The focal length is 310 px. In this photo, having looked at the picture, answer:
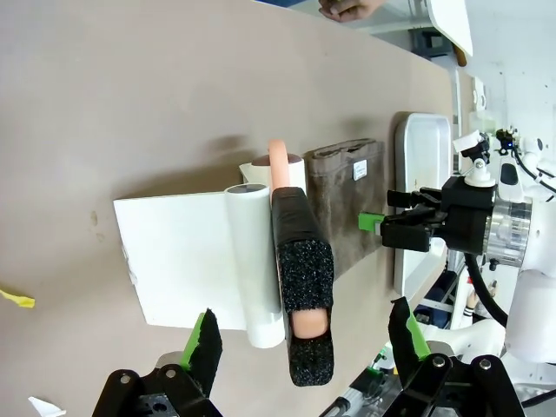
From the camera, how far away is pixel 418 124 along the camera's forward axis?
0.56 m

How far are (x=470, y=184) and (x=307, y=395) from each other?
1.207ft

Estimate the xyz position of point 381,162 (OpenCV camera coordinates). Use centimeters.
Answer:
(14.1, -9.2, 43.0)

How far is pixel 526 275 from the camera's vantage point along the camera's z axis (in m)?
0.25

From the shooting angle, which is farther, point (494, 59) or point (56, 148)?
point (494, 59)

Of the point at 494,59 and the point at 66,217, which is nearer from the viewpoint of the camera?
the point at 66,217

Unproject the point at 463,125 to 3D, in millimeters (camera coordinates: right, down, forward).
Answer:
(1051, -587, 1571)

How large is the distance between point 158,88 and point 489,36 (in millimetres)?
3656

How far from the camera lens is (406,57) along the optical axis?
49.7cm

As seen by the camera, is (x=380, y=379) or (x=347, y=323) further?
(x=380, y=379)

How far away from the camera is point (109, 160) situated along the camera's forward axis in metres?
0.19

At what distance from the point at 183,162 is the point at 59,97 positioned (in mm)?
109

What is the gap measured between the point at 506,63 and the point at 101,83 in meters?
3.65

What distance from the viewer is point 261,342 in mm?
199

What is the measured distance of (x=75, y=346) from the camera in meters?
0.18

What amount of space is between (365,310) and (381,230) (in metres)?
0.23

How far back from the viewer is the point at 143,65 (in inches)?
7.59

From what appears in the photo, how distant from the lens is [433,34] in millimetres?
2567

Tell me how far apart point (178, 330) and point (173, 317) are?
0.04m

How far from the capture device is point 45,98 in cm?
14.8

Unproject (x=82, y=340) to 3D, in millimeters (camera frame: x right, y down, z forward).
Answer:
(-150, 86, 189)

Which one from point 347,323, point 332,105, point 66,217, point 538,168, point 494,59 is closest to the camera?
point 66,217

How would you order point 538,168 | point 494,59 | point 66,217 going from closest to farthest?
1. point 66,217
2. point 538,168
3. point 494,59
